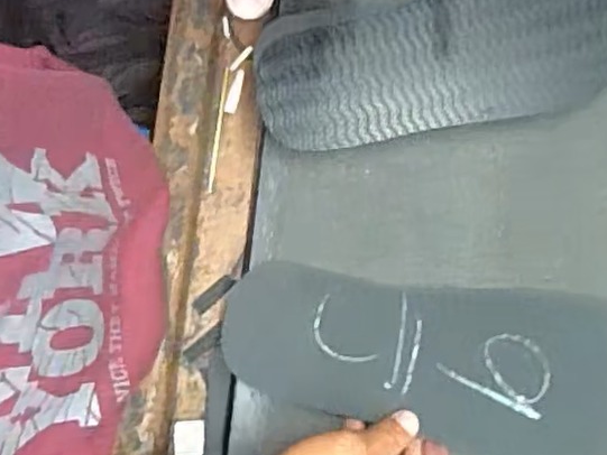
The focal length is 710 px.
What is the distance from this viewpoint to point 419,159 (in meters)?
0.510

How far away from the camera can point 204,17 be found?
0.548m

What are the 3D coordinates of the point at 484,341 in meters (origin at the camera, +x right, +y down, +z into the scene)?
(0.121, 0.075, 0.480)

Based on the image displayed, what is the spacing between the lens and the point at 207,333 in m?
0.553

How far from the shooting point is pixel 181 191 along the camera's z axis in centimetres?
53.1

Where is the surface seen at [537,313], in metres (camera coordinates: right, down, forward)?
(0.159, 0.057, 0.484)

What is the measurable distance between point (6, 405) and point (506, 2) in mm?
406

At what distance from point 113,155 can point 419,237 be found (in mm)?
217

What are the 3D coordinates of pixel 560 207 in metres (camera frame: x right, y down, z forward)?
(0.181, -0.015, 0.498)

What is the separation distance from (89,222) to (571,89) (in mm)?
335

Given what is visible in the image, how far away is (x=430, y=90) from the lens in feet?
1.603

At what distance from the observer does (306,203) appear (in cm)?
50.8

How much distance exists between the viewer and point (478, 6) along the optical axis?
19.47 inches

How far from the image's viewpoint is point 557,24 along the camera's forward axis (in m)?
0.495

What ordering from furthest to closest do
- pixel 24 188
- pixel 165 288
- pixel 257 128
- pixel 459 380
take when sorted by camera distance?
1. pixel 257 128
2. pixel 165 288
3. pixel 459 380
4. pixel 24 188

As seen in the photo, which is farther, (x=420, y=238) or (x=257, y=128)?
(x=257, y=128)

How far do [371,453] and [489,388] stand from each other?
0.318 ft

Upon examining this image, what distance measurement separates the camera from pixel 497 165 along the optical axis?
19.88 inches

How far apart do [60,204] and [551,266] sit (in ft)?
1.063

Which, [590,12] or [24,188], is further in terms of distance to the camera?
[590,12]

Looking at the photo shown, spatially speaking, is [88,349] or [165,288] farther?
[165,288]

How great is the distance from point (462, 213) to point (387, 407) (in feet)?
0.471

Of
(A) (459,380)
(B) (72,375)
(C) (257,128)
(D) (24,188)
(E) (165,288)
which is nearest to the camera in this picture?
(D) (24,188)
